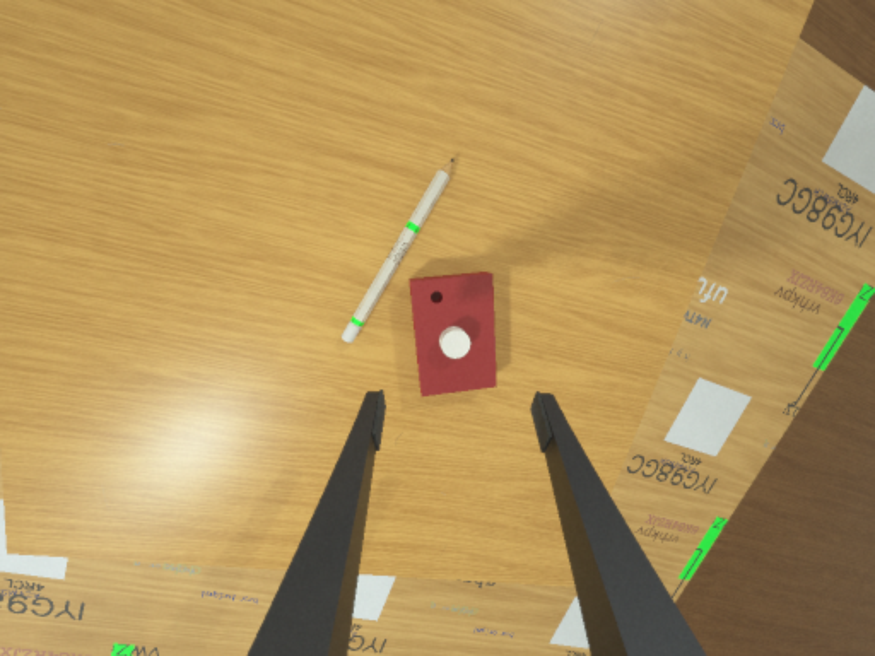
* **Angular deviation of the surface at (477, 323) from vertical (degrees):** 90
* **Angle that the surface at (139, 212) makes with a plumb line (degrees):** 90
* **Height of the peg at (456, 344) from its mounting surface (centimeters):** 0.8
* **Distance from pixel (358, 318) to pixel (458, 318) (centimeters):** 5.7
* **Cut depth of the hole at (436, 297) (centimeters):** 0.9
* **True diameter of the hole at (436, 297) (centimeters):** 0.7
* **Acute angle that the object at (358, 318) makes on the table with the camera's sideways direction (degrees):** 58
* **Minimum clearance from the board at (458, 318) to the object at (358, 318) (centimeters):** 0.9
